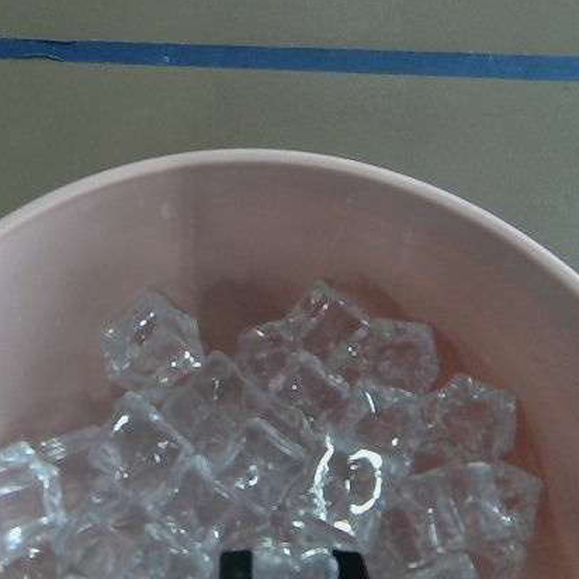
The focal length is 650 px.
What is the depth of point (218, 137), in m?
0.26
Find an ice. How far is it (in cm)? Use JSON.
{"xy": [152, 346], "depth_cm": 19.8}
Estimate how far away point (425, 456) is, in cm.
18.0
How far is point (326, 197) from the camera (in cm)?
15.4
